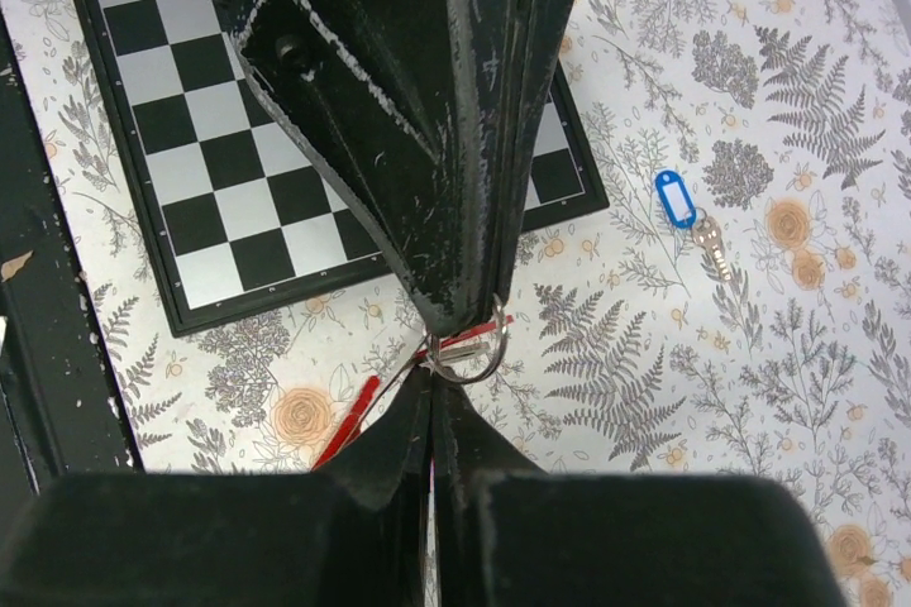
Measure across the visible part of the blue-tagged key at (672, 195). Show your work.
Real size ~ 5.1 cm
Endpoints: (662, 170), (687, 229)
Size in the image = sqrt((687 - 662)**2 + (229 - 170)**2) = 64 px
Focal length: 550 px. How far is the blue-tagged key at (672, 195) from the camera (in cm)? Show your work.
Depth = focal length * real size / size in the image = 550 * 5.1 / 64 = 43.8 cm
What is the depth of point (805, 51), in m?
0.464
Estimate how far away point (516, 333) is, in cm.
40.5
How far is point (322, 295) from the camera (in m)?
0.387
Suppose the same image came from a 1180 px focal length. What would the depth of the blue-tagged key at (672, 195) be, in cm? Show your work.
Depth = focal length * real size / size in the image = 1180 * 5.1 / 64 = 94.0 cm
